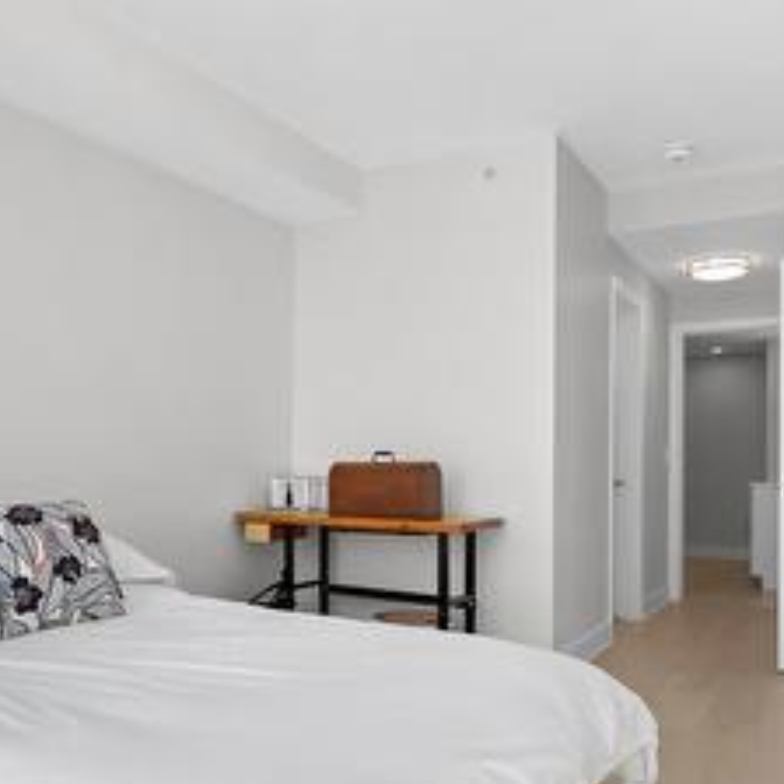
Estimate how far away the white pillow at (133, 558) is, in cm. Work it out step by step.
Edge pixels: (103, 536), (174, 584)
Actual size: about 30.4 cm
Apparent size = sqrt((174 - 103)^2 + (584 - 536)^2) = 86 px
Focal length: about 860 px
Distance from the camera = focal length * actual size / apparent size = 860 * 30.4 / 86 = 304.0 cm
